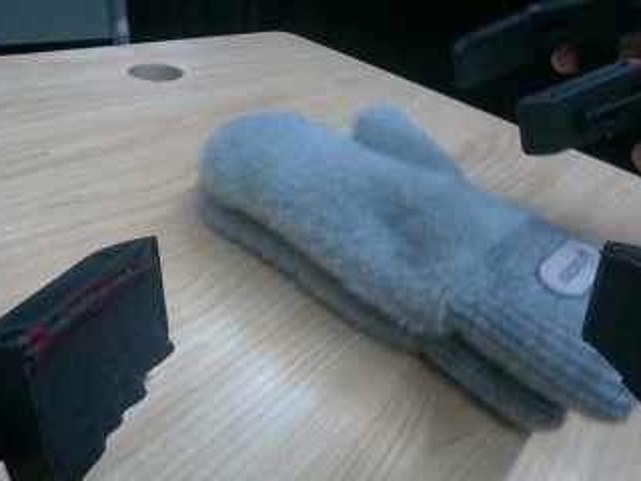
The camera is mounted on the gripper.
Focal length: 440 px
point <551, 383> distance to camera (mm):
144
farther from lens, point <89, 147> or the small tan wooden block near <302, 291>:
small tan wooden block not visible
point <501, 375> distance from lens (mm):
163
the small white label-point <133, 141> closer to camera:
small white label
